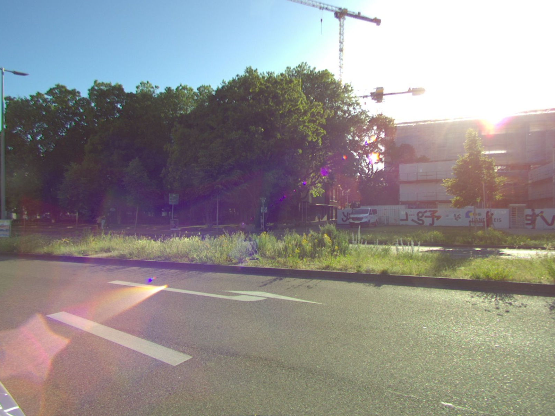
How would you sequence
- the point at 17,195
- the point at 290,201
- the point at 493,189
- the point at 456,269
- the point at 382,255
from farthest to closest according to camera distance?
1. the point at 17,195
2. the point at 290,201
3. the point at 493,189
4. the point at 382,255
5. the point at 456,269

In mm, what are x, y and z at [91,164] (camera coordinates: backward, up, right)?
(-41120, 5190, -22721)

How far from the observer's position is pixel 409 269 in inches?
284

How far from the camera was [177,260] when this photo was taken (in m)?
9.73

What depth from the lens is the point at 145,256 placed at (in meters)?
9.82

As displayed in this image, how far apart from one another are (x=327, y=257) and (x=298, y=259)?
77cm

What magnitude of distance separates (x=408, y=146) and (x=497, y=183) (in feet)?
141

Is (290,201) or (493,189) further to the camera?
(290,201)

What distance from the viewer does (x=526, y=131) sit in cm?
6914

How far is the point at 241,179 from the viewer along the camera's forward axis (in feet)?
114

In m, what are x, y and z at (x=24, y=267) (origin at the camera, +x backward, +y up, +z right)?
(-9.80, -1.71, -7.47)

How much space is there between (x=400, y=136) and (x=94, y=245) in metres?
73.5

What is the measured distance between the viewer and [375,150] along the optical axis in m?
57.3

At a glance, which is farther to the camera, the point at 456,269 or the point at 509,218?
the point at 509,218

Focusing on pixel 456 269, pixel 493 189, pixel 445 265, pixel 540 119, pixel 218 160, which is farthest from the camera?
pixel 540 119

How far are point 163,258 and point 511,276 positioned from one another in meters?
8.36

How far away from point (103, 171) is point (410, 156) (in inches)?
1930

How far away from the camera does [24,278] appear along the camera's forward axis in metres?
8.06

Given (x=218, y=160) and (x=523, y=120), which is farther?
(x=523, y=120)

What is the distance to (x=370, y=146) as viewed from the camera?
187 feet

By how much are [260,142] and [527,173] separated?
62.6m

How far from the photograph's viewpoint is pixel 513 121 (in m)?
70.0

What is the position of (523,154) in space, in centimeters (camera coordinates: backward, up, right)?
(-6925, 1000, 4716)
